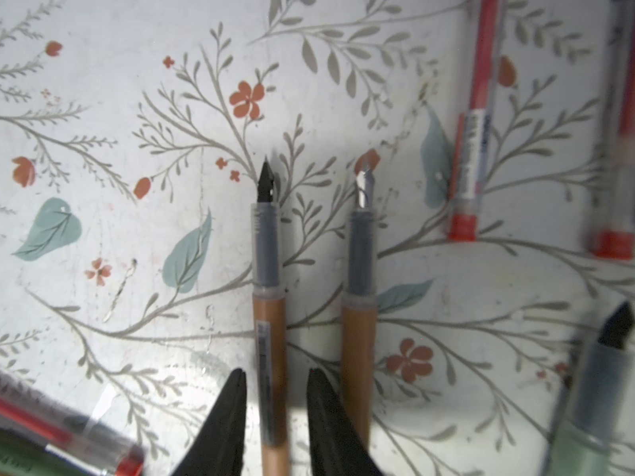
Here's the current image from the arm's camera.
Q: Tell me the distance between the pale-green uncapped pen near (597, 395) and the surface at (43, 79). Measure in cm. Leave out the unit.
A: 22.2
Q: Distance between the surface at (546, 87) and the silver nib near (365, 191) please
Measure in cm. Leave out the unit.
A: 6.3
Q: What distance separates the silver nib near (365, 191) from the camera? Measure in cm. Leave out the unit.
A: 9.7
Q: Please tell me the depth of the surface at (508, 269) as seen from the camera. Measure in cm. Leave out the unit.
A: 10.1
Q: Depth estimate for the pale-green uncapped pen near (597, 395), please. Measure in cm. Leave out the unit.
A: 9.9
